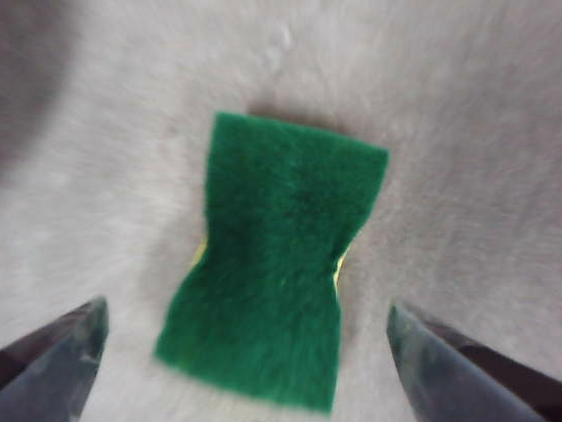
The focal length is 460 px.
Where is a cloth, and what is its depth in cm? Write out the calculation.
Pixel: (277, 258)
Endpoints: (239, 394), (306, 126)
Size in the image = √((306 - 239)² + (394 - 126)²) = 276 px
Actual size ≈ 9.9 cm
Depth = focal length · actual size / size in the image = 460 · 9.9 / 276 = 16.5 cm
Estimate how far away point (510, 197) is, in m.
0.20
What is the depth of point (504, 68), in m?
0.20
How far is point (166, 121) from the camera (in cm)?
20.6
